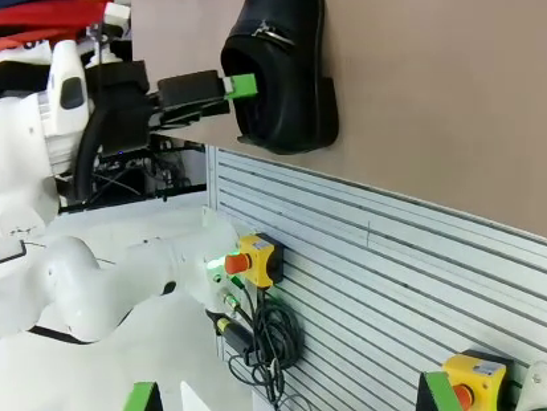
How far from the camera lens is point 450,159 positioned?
1.311ft

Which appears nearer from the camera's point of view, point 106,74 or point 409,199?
point 106,74

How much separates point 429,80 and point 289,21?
0.163 meters

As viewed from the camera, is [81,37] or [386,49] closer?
[386,49]

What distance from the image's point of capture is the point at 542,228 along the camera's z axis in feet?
1.091

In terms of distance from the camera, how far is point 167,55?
865 mm

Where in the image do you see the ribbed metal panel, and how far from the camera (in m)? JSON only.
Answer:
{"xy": [454, 283], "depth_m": 0.576}

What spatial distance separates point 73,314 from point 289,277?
410mm

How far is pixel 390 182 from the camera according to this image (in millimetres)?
465

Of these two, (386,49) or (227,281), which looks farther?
(227,281)

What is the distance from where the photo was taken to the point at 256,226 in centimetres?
97.1

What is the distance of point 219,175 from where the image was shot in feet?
3.500

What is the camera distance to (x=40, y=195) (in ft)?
1.426

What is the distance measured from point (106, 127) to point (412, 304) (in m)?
0.461

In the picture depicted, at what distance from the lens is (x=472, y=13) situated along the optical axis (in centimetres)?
35.2

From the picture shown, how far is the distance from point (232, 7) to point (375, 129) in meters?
0.320

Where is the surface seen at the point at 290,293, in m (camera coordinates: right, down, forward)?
(0.033, 0.168, 0.905)

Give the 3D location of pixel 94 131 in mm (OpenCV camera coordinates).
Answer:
(-170, -72, 433)
